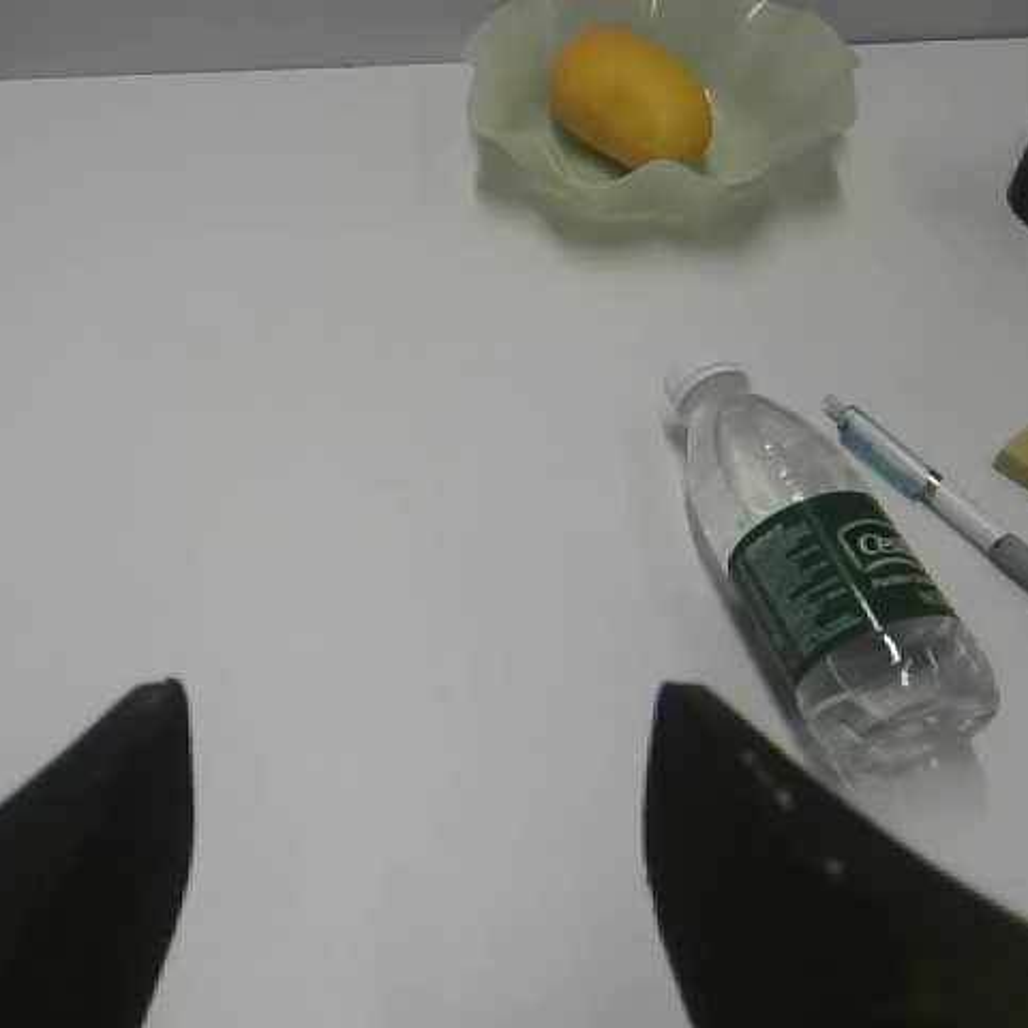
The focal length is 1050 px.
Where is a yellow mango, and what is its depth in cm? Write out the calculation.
Position in the image: (622, 95)
Endpoints: (605, 152), (662, 49)
Apparent span = √((662 − 605)² + (152 − 49)²) = 118 px
True span ≈ 6.2 cm
Distance from the camera = focal length × true span ÷ apparent span = 1050 × 6.2 ÷ 118 = 55.2 cm
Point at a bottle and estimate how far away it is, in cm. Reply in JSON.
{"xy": [889, 675], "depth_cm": 33.6}
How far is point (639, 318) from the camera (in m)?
0.520
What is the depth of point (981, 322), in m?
0.506
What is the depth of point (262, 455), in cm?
47.2
